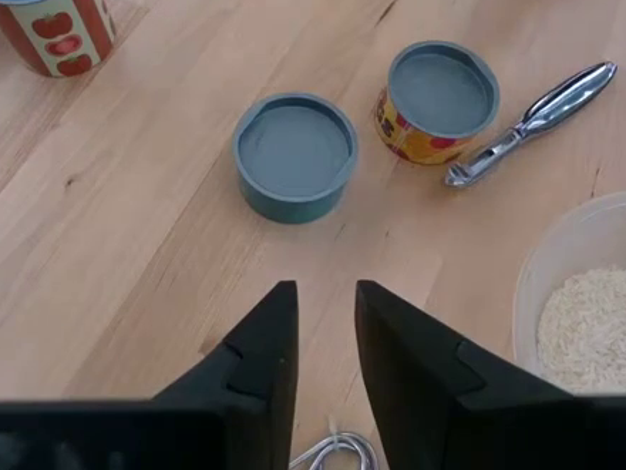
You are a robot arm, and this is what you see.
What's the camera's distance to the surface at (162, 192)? 0.256 metres
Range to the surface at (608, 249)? 0.255 metres
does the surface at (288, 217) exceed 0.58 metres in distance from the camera No
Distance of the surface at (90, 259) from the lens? 0.239 metres
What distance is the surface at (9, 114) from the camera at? 0.260 metres
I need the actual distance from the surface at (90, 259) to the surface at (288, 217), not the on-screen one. 0.108 metres
